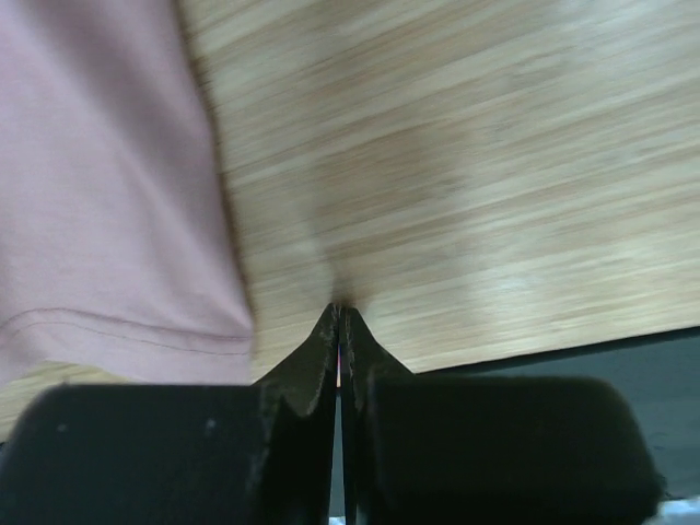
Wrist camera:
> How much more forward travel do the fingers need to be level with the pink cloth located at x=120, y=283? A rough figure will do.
11 mm
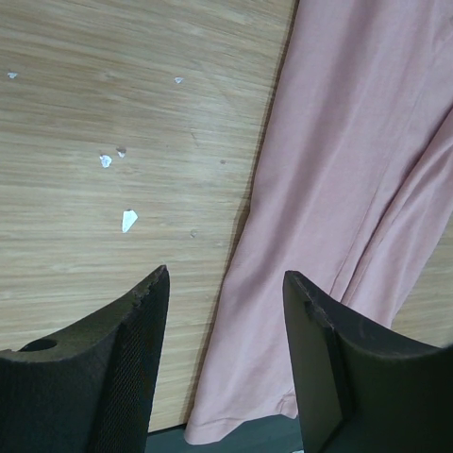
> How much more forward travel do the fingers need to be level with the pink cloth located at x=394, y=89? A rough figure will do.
165 mm
